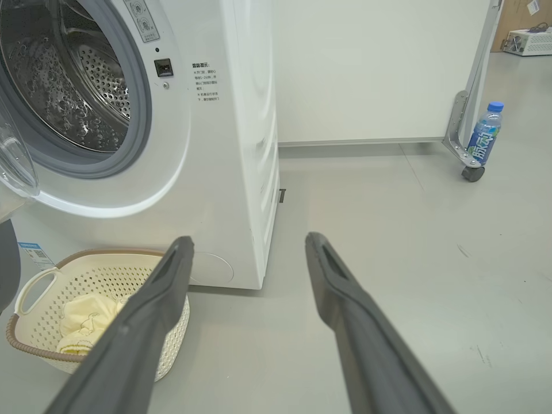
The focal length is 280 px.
which one is more distant pixel x=370, y=191 or pixel x=198, y=315
a: pixel x=198, y=315
b: pixel x=370, y=191
b: pixel x=370, y=191
Compare the depth of pixel x=53, y=37 and pixel x=440, y=234; which is closer to the camera?
a: pixel x=53, y=37
b: pixel x=440, y=234
a: pixel x=53, y=37
Is pixel x=261, y=310 more than 100 centimeters from where the picture was taken?
a: No
b: Yes
a: No
